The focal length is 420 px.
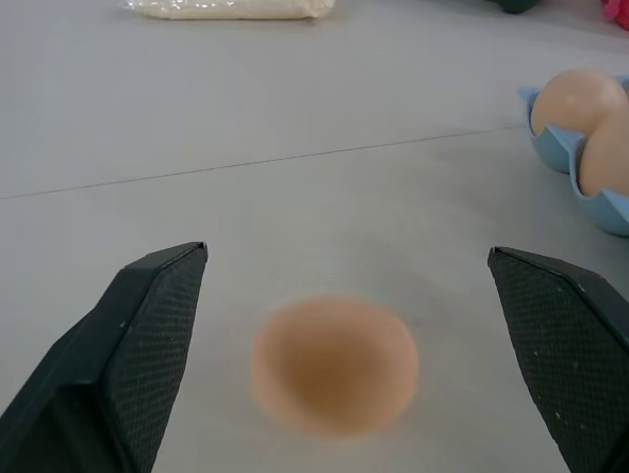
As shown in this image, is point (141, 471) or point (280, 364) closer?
point (141, 471)

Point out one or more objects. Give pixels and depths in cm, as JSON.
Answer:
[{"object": "loose egg", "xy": [333, 367], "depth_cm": 12.6}]

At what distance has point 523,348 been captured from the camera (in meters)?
0.085

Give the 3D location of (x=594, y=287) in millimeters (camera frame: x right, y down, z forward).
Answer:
(47, 8, 69)

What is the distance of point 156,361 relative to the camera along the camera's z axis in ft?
0.234

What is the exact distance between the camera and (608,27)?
339 mm

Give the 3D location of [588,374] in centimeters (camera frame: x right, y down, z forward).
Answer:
(4.3, 2.2, 6.5)

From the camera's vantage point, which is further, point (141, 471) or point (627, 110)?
point (627, 110)

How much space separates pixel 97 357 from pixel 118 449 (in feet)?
0.048

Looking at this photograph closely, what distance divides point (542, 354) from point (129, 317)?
0.073 metres

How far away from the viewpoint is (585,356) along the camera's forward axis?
6.5cm

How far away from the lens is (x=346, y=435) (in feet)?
0.391

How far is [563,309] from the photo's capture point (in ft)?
0.233

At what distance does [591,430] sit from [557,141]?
149 millimetres

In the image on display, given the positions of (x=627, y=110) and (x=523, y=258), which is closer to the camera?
(x=523, y=258)

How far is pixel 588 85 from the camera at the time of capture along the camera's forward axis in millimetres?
179

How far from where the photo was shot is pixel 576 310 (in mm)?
68

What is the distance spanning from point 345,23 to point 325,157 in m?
0.206
